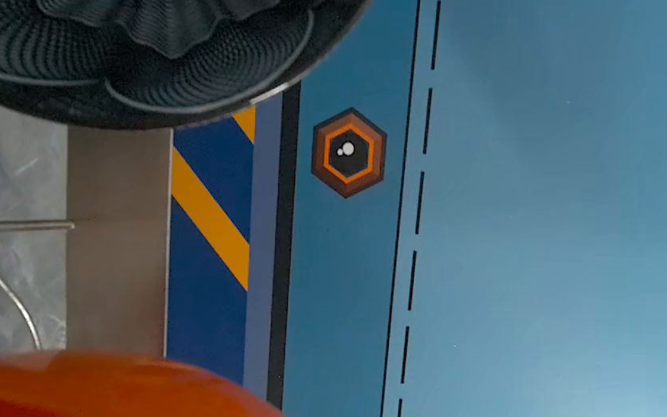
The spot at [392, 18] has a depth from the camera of 32.7 cm.
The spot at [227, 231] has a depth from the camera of 34.4 cm.
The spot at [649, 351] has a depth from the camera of 30.7 cm.
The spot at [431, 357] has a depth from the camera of 32.8 cm.
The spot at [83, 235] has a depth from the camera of 17.5 cm.
